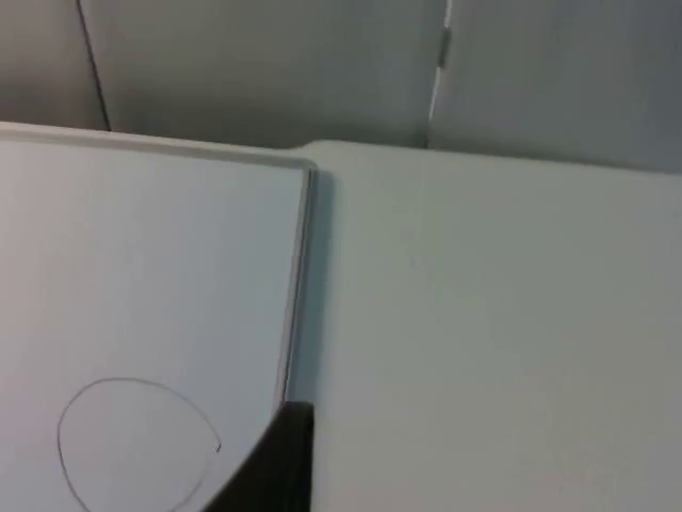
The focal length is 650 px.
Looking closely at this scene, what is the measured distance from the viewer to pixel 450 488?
18.65 inches

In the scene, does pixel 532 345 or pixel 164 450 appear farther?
pixel 532 345

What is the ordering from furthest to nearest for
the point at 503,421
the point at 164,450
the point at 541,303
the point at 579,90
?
the point at 579,90
the point at 541,303
the point at 503,421
the point at 164,450

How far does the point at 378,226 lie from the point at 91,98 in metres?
0.41

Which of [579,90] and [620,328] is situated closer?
[620,328]

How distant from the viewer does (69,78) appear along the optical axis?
2.553 feet

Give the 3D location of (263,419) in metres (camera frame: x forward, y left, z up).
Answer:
(0.494, 0.058, -0.110)

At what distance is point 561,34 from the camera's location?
0.68 meters

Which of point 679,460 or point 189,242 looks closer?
point 679,460

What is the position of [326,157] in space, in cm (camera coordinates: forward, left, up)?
(72.9, 1.5, 13.2)

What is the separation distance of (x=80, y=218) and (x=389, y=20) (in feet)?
1.24

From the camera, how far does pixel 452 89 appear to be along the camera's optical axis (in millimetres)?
740

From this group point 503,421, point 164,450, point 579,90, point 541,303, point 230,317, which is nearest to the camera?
point 164,450

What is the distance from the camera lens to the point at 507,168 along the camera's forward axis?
29.01 inches

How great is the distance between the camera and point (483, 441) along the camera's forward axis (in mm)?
501

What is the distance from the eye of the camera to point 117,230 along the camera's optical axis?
0.62 metres

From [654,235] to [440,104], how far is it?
0.896 feet

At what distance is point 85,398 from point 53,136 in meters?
0.34

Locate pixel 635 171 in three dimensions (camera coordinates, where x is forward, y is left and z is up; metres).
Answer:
(0.755, -0.340, 0.119)

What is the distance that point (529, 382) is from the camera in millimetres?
540

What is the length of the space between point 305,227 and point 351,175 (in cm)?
10.4

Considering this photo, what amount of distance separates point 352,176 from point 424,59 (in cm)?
15.5

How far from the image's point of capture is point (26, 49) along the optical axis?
75.7cm
